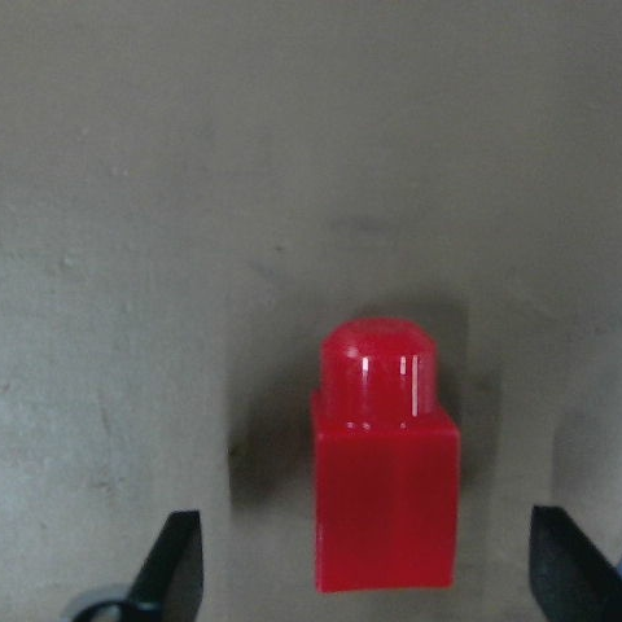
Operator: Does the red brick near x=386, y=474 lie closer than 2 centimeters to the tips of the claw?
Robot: no
